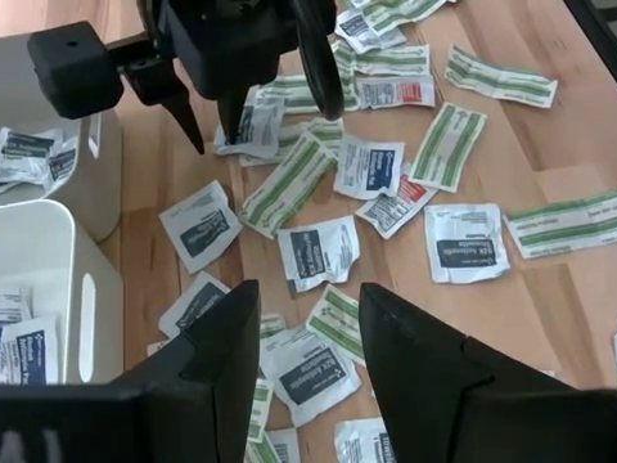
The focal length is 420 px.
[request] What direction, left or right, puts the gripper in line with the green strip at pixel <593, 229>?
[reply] For the green strip at pixel <593, 229>, it's right.
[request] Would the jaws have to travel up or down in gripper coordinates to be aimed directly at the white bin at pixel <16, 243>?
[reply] In the end effector's frame, pointing straight at the white bin at pixel <16, 243> requires the gripper to move down.
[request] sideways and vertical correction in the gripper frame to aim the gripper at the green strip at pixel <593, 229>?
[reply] The gripper should go 20.3 centimetres right and 3.6 centimetres down.
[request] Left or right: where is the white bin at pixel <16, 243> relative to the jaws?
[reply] The white bin at pixel <16, 243>? left.
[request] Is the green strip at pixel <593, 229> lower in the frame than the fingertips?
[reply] No.
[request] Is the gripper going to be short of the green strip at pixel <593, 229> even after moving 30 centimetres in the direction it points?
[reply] No
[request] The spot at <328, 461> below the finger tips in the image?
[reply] Yes.
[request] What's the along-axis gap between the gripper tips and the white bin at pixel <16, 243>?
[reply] About 14.6 centimetres along the axis.
